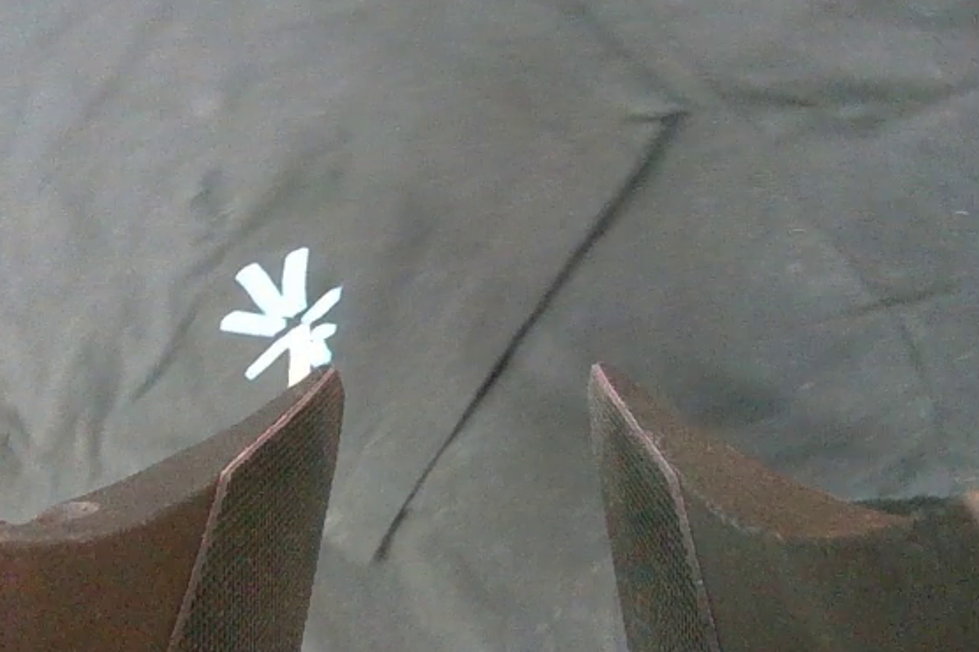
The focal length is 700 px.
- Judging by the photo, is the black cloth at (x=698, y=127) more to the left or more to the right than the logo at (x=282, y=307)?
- right
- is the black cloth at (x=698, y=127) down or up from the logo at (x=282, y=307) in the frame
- up
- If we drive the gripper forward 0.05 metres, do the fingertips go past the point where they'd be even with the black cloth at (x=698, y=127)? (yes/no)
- no
